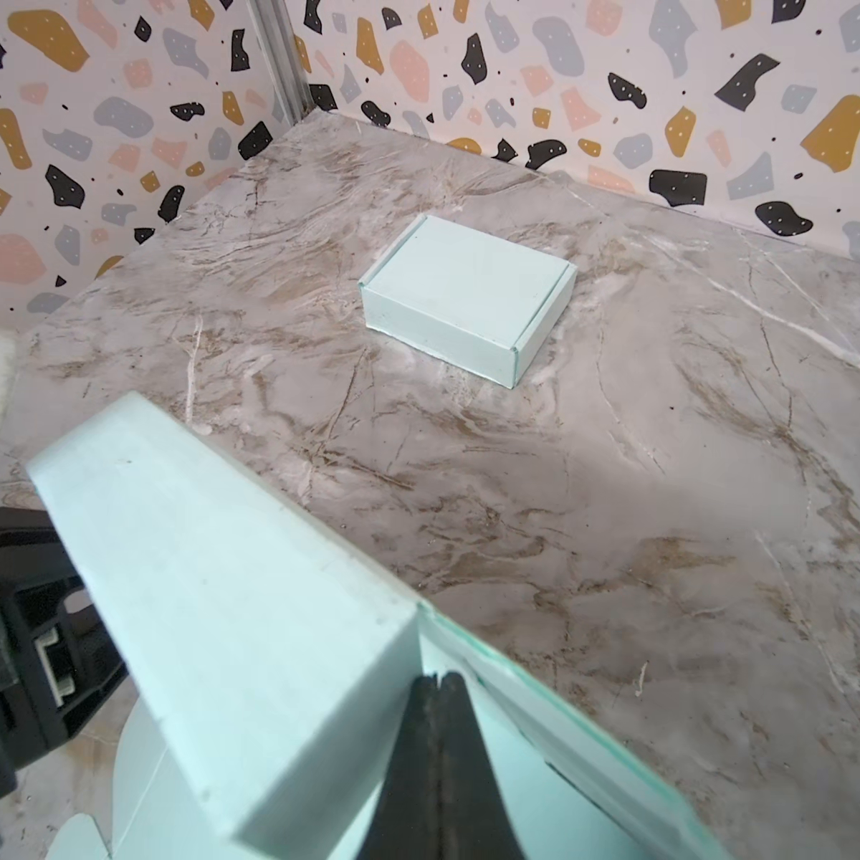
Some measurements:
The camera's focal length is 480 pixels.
Estimate depth: the finished light blue box located at (461,294). (in cm)
About 39.1 cm.
How wide does the finished light blue box located at (461,294) measure in cm?
About 11.3 cm.
